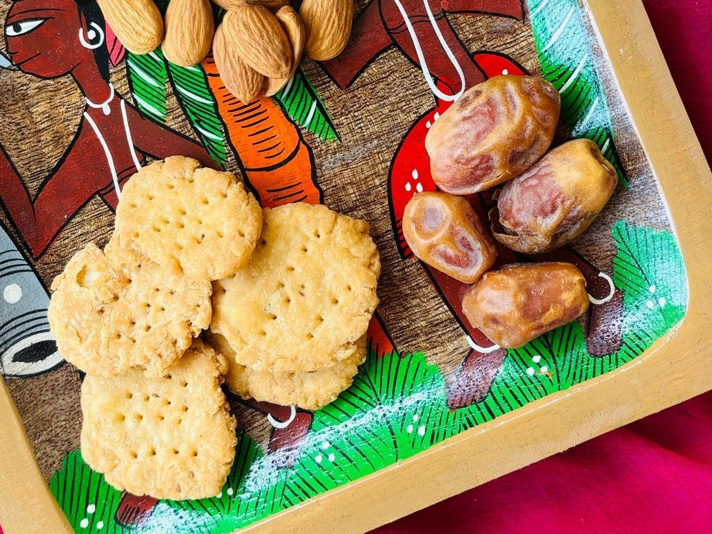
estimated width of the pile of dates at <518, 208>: 5.4 cm.
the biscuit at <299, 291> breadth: 5.0 cm.
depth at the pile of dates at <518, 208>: 36.6 cm.
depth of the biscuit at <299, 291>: 37.3 cm.
